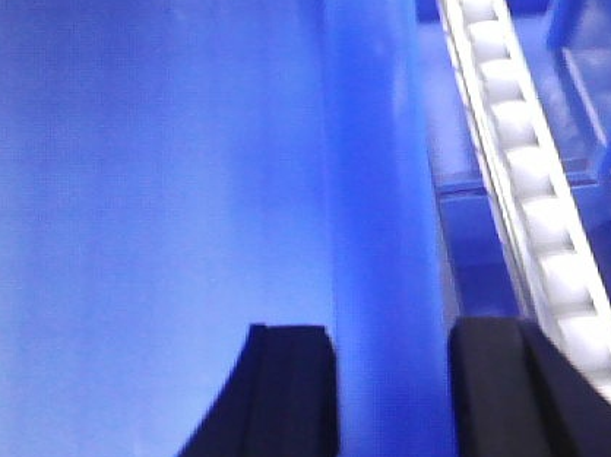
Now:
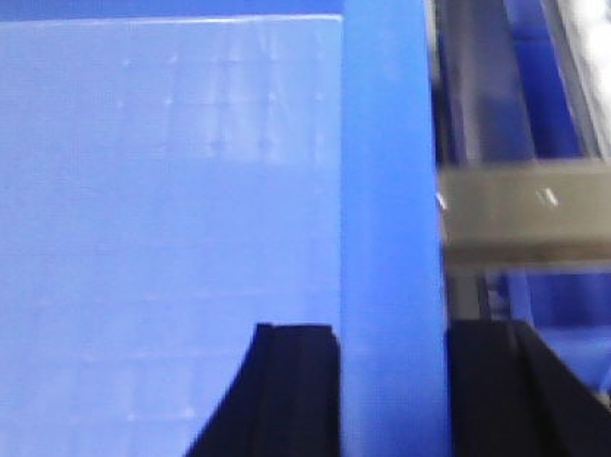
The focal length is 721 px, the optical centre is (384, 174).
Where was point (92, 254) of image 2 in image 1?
[27, 284]
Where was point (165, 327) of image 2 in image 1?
[114, 356]
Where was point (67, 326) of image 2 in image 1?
[7, 363]
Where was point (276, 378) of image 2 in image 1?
on the gripper
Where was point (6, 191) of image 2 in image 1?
out of view
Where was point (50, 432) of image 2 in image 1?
out of view
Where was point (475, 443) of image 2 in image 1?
on the gripper
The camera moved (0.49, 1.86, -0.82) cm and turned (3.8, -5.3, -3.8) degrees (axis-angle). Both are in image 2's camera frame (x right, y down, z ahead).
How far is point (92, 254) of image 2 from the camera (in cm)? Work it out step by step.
Match in image 1: (27, 284)
Lens distortion: small
Corrected for the turn = (27, 284) rotated by (-3.8, 5.3, 3.8) degrees = (95, 307)
Parallax in y = 307 - 254 = 53 px
Pixels from centre = 307 - 174 = 133 px
Depth = (focal length · move down - pixels from centre · move ahead) / parallax = (721 · 1.86 - 133 · (-0.82)) / 53 = (1341.06 - (-109.06)) / 53 = 1450.12 / 53 = 27.4 cm
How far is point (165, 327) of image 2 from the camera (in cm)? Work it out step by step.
Match in image 1: (114, 356)
Lens distortion: small
Corrected for the turn = (114, 356) rotated by (-3.8, 5.3, 3.8) degrees = (171, 385)
Parallax in y = 385 - 327 = 58 px
Pixels from centre = 385 - 174 = 211 px
Depth = (focal length · move down - pixels from centre · move ahead) / parallax = (721 · 1.86 - 211 · (-0.82)) / 58 = (1341.06 - (-173.02)) / 58 = 1514.08 / 58 = 26.1 cm
